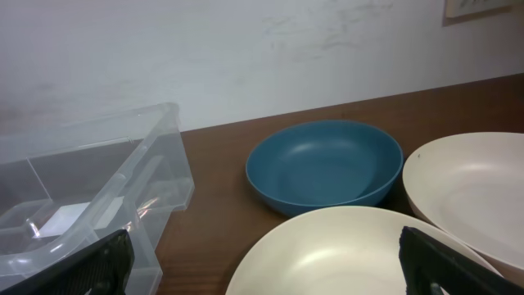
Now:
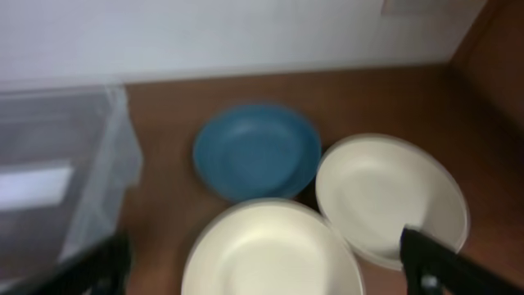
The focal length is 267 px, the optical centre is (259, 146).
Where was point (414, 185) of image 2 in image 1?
out of view
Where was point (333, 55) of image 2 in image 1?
[395, 77]
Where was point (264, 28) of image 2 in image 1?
[315, 59]
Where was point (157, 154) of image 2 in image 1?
[209, 181]
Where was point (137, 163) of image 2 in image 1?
[186, 186]
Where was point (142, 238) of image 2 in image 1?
[182, 264]
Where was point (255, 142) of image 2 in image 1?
[317, 160]
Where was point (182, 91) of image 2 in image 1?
[238, 130]
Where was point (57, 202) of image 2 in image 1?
[104, 229]
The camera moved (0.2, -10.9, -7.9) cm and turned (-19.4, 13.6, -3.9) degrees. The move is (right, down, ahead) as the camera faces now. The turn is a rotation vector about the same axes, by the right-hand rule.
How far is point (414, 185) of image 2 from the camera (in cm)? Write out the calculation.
Match in image 1: out of view, so can't triangulate
Estimated depth ~ 42.6 cm
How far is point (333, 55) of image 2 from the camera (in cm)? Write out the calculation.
Match in image 1: (395, 77)
Lens distortion: small
With the camera's turn undone = (395, 77) rotated by (19.4, -13.6, 3.9) degrees = (343, -12)
Parallax in y = -12 - 55 = -67 px
Pixels from centre = -12 - 146 = -158 px
Depth = (focal length * move down - pixels from centre * move ahead) / parallax = (267 * (-10.9) - (-158) * (-7.9)) / (-67) = (-2910.3 - 1248.2) / (-67) = -4158.5 / (-67) = 62.1 cm
